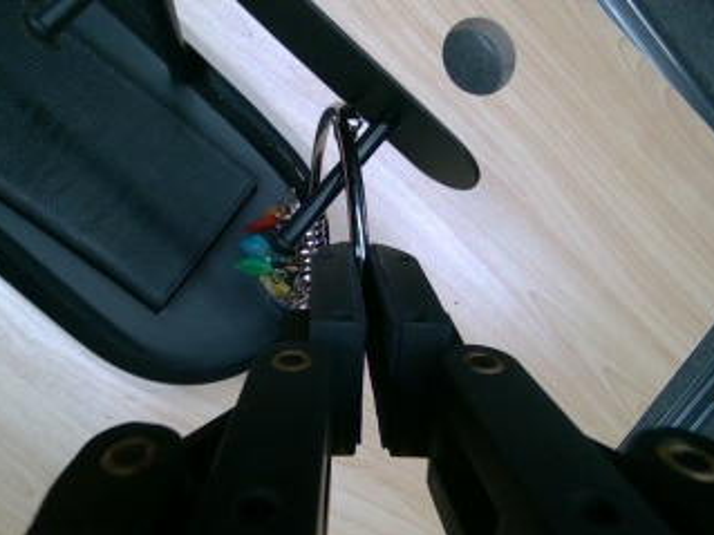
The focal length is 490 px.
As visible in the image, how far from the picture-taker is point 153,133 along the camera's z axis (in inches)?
10.42

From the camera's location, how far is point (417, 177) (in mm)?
309

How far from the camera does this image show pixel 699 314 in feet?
1.160

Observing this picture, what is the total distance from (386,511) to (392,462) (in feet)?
0.106

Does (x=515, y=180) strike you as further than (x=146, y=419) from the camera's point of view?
Yes

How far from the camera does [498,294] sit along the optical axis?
325 mm

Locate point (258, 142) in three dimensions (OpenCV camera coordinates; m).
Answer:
(-0.057, -0.072, 0.277)

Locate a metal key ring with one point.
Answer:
[339, 139]

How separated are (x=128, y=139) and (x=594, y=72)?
0.954 ft

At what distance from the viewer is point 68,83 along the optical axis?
0.836 feet

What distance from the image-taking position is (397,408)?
0.277 ft

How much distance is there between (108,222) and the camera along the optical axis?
261 mm

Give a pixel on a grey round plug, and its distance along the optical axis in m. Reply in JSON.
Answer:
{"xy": [477, 54], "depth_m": 0.306}

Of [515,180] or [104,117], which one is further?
[515,180]

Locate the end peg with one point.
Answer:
(330, 193)

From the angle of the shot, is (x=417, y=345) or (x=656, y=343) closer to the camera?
(x=417, y=345)

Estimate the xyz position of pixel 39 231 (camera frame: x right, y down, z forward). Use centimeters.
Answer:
(-17.8, -2.0, 25.7)

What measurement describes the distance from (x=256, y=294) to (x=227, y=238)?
0.121 feet

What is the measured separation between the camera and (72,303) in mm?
263

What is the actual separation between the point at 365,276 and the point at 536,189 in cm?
24.3
